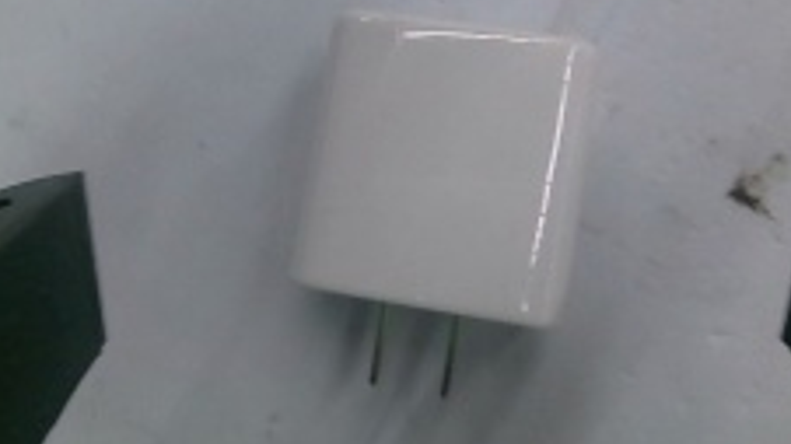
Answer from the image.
### Can I get the width of the white plug adapter near (442,169)?
About 4.4 cm.

